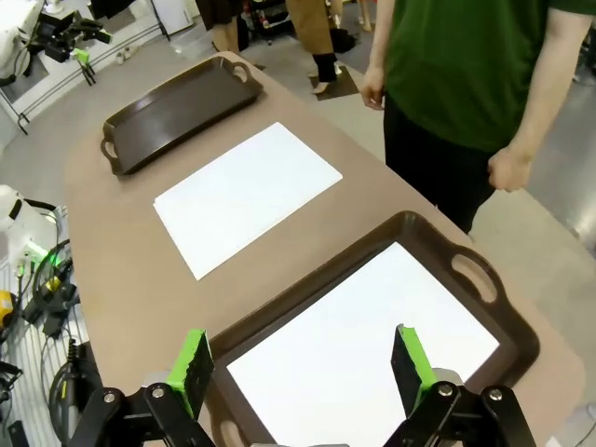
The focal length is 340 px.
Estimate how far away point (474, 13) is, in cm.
40.4
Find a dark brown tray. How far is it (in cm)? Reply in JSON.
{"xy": [196, 100], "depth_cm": 77.8}
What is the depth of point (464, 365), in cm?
36.5
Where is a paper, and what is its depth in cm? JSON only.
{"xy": [237, 197], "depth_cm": 58.0}
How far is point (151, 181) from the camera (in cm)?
65.2
